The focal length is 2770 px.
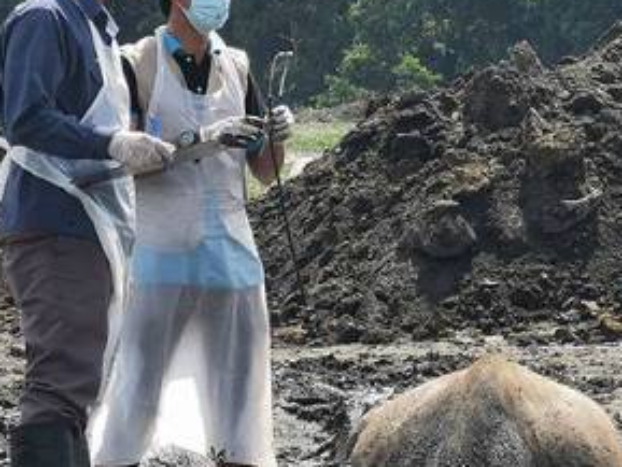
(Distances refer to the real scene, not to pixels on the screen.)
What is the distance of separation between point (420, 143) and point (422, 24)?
180 feet

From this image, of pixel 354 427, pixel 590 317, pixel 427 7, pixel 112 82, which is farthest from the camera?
pixel 427 7

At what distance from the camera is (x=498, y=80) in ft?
71.8

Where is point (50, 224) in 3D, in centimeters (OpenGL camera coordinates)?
(-89, 3, -949)

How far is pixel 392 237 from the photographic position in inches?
820

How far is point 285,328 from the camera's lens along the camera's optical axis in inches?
780

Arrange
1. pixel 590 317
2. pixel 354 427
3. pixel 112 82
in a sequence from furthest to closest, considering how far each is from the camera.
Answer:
pixel 590 317
pixel 354 427
pixel 112 82

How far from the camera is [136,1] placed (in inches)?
3128

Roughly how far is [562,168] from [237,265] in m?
11.0

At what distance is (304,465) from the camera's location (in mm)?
13563

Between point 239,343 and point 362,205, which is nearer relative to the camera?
point 239,343

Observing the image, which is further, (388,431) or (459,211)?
(459,211)

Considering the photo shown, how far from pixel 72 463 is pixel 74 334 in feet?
1.43

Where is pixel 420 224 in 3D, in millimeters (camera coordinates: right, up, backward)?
(809, 63, -20454)

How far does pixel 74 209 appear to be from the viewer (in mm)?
9528

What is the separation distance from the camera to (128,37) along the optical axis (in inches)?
3151

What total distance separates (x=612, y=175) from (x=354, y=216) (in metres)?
2.06

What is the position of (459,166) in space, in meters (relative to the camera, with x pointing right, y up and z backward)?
(1.14, 0.51, -21.32)

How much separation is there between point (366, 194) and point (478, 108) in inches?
44.1

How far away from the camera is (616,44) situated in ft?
78.0

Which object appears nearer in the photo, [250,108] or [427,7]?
[250,108]

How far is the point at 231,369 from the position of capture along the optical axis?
10173 millimetres

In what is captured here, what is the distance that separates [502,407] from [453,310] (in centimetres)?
877
